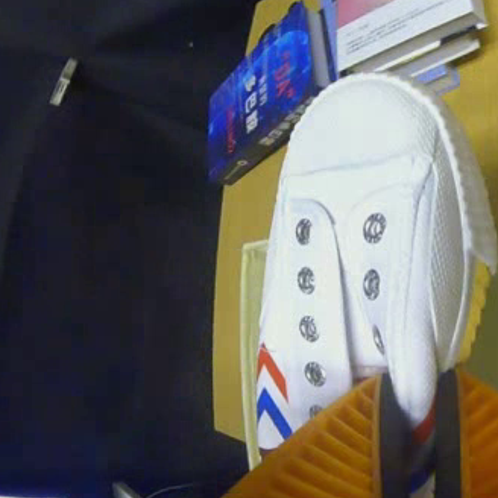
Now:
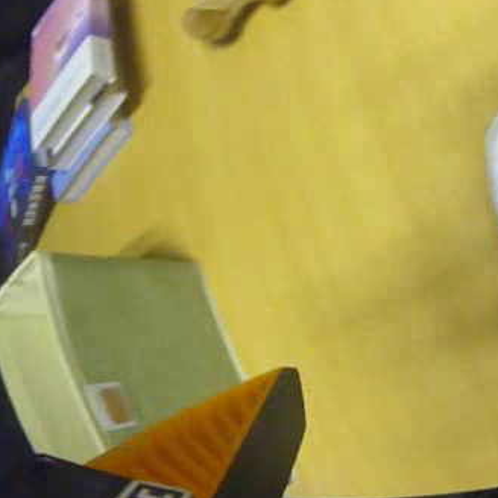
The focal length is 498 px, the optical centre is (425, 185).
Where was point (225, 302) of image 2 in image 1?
out of view
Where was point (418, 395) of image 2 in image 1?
out of view
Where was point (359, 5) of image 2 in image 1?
out of view
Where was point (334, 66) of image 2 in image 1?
out of view
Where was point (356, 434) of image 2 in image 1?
out of view
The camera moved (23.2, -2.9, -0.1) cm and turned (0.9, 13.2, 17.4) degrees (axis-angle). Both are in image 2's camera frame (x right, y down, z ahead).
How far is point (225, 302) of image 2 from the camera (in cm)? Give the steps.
Same point in image 1: out of view, so can't triangulate
Estimated depth ≈ 41.4 cm
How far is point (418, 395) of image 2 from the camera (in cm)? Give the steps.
Same point in image 1: out of view, so can't triangulate
Estimated depth ≈ 32.7 cm
